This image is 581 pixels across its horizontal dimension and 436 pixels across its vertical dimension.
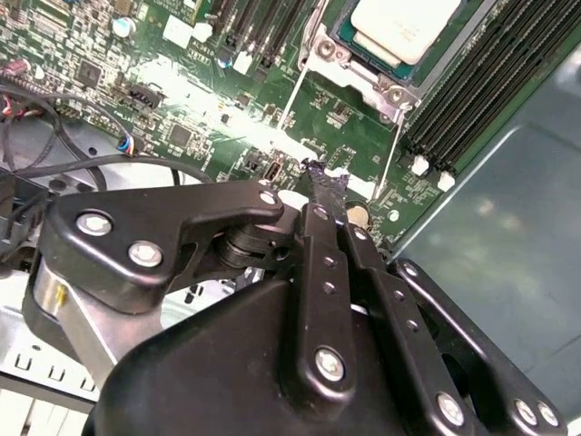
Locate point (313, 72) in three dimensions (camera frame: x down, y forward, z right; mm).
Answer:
(-79, 198, 14)

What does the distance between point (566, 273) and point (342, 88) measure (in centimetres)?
13.9

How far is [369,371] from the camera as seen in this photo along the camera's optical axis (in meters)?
0.07

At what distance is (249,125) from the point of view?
0.21m

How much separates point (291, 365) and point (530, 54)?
21.3 cm

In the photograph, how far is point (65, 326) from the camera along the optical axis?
72mm

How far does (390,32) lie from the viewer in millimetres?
180

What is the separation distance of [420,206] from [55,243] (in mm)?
220

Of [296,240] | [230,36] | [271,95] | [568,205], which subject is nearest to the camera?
[296,240]

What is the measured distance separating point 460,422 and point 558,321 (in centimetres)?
10.5

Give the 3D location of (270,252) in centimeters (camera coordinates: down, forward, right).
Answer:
(1.1, 11.4, -0.6)

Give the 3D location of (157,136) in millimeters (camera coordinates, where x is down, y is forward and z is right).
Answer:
(-49, 220, -80)

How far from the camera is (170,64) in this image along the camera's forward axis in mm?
197

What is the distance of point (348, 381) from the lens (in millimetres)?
61

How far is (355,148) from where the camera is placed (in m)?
0.22

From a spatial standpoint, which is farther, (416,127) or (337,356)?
(416,127)

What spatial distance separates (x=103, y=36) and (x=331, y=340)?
0.20 meters

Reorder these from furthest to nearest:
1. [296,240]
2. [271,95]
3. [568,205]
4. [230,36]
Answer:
[271,95], [230,36], [568,205], [296,240]

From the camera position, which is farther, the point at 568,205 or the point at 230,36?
the point at 230,36

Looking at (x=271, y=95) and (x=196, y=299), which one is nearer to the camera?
(x=196, y=299)

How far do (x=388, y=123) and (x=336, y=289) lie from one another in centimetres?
15.3

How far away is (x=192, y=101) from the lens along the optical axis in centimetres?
20.8

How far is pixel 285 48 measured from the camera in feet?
0.63
